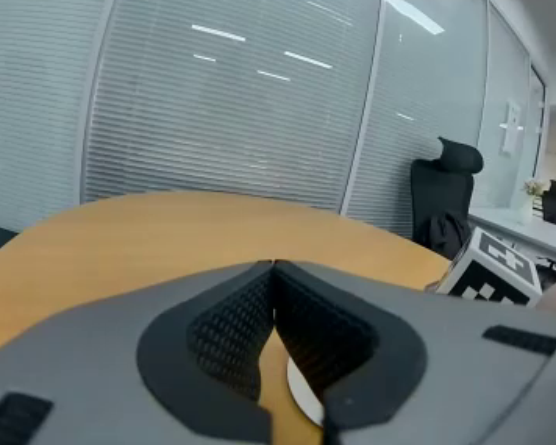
### camera to the surface at (163, 81) distance pls
63.7 centimetres

### whether the surface at (389, 183) is farther from the viewer than the surface at (136, 50)
yes

### Tell me the distance from the viewpoint to the surface at (361, 211).
110.6 centimetres

### Give me the depth of the surface at (438, 105).
102.7 centimetres

### Is the surface at (424, 160) less than 240 centimetres from the camera?
yes

### I want to know how far the surface at (464, 128) is from the camera.
117.5 centimetres

